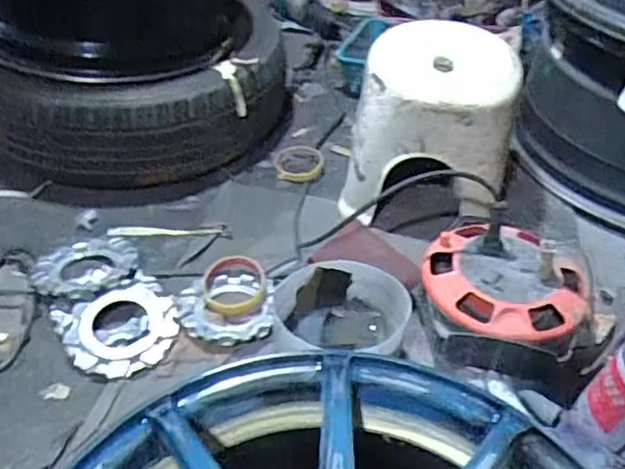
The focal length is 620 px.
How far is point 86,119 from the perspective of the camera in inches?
35.21

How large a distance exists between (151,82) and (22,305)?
35.8 cm

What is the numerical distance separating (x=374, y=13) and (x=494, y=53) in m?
0.575

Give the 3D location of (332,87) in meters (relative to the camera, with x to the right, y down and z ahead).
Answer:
(0.039, -0.290, 1.224)

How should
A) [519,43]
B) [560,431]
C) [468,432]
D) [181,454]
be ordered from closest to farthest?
[181,454] → [468,432] → [560,431] → [519,43]

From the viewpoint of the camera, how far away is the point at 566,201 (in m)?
0.998

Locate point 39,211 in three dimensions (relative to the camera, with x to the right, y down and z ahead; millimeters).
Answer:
(-433, -36, 984)

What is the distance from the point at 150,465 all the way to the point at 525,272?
50.3cm

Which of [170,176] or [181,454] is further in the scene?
[170,176]

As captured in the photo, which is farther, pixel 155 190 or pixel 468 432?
pixel 155 190

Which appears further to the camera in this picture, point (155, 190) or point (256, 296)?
point (155, 190)

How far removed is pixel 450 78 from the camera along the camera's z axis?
87.9cm

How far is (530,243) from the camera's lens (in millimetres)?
796

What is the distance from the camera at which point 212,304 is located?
2.639 ft

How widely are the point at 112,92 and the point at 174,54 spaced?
0.107 m

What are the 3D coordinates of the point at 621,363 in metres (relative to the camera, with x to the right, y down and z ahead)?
(0.318, 0.133, 0.638)

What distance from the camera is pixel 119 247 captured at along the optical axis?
0.876m

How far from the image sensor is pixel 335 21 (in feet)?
4.493

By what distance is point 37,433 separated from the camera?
0.670 metres

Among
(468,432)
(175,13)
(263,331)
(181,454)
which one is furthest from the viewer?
(175,13)

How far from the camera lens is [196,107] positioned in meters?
0.925

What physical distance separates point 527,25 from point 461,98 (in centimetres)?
32.5

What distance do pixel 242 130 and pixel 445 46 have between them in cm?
33.6
